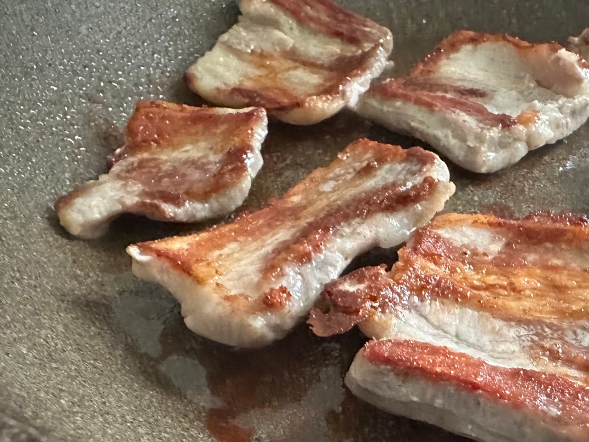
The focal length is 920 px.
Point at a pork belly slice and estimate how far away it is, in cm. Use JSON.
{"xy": [294, 243], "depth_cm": 19.3}
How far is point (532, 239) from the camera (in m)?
0.195
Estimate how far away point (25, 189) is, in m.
0.204
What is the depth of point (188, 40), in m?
0.253
